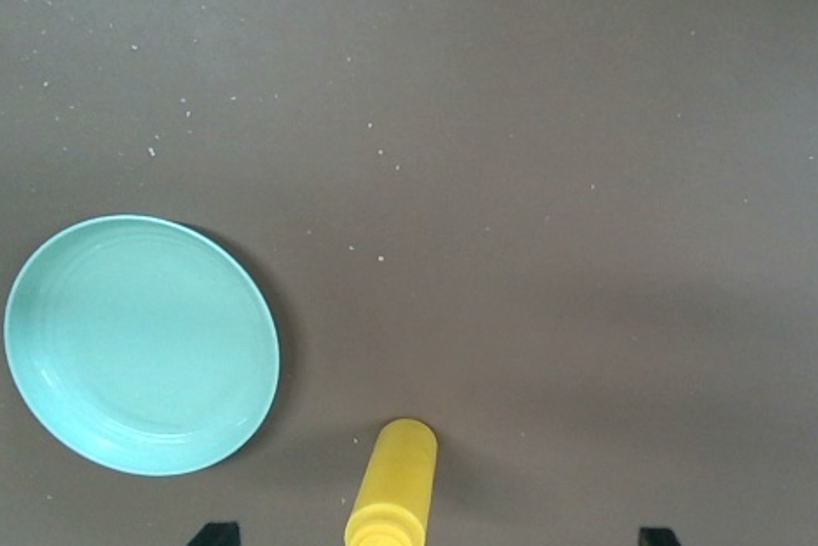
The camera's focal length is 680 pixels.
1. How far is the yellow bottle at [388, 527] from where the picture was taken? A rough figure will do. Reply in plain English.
The yellow bottle at [388, 527] sits about 387 mm away.
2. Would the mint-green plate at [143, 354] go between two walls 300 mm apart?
Yes
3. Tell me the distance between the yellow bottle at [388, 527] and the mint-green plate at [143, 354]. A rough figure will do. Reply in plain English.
Around 255 mm, point to point.
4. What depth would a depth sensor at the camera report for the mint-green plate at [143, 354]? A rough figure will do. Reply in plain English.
Approximately 510 mm.
